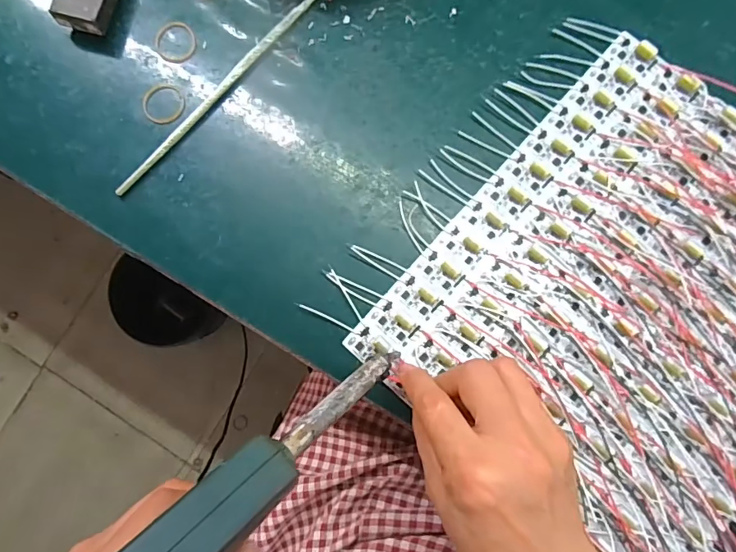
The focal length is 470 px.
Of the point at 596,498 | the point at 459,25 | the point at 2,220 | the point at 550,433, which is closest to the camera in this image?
the point at 550,433

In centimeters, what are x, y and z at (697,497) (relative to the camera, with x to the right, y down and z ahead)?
(19.2, 13.1, 30.1)

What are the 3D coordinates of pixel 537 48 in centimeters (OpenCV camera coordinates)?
(11.4, -15.7, 33.8)

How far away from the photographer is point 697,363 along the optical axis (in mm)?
312

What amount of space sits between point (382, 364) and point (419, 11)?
24.9 cm

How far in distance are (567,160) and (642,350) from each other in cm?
13.0

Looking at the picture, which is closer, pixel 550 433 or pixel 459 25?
pixel 550 433

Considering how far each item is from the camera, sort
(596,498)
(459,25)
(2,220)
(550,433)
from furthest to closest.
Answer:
(2,220) > (459,25) > (596,498) > (550,433)

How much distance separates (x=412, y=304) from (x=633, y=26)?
24.6 centimetres

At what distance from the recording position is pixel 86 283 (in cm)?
96.1

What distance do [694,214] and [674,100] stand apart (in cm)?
7.9

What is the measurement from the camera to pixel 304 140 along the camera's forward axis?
0.319 meters

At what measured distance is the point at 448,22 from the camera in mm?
337

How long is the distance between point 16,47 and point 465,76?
0.324 metres

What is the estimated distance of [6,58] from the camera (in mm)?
308

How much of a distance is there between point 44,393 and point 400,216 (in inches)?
39.50

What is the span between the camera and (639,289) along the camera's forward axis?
31.8cm

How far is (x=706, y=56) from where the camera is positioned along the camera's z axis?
0.348m

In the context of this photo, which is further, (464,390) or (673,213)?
(673,213)

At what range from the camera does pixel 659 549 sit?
11.67 inches

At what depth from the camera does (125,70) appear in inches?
12.37

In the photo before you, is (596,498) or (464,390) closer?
(464,390)

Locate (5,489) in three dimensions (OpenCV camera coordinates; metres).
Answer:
(-0.801, 0.471, 0.937)
